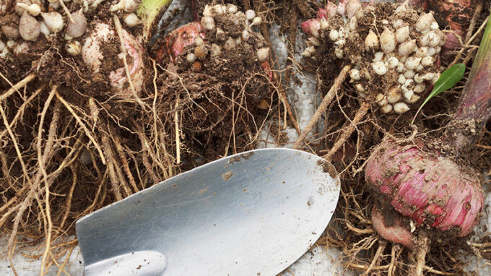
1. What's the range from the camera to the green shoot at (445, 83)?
Roughly 33.3 cm
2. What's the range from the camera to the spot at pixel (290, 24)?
Roughly 38.0 cm
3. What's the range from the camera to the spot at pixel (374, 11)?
Roughly 33.7 cm
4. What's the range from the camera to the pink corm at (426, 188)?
Roughly 31.5 cm
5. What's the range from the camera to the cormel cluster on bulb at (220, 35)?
Roughly 33.1 cm
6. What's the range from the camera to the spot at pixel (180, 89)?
Roughly 33.4 cm
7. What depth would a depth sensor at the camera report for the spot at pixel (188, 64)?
Roughly 33.7 cm
